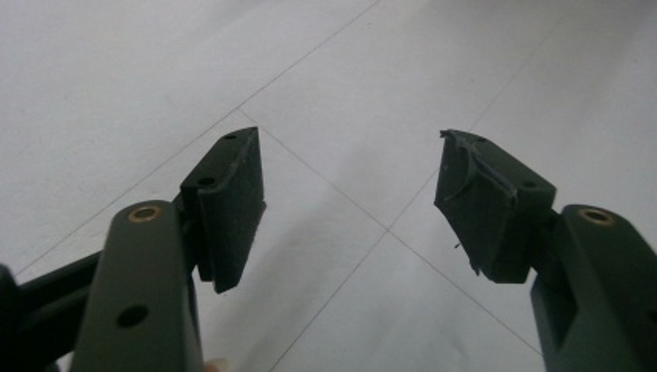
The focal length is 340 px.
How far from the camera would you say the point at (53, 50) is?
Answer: Approx. 17.4 centimetres.
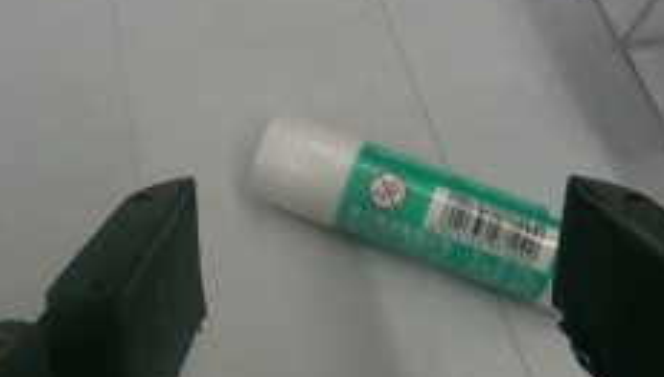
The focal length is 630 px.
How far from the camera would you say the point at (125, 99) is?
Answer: Approx. 19.8 centimetres.
